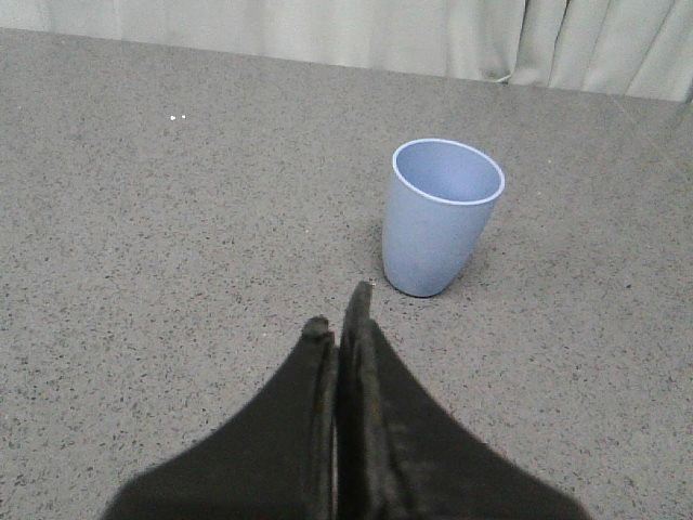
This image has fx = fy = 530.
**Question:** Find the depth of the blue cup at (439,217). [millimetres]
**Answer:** 346 mm.

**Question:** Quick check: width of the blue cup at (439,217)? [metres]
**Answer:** 0.068 m.

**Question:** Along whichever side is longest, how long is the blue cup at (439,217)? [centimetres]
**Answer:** 11.8 cm.

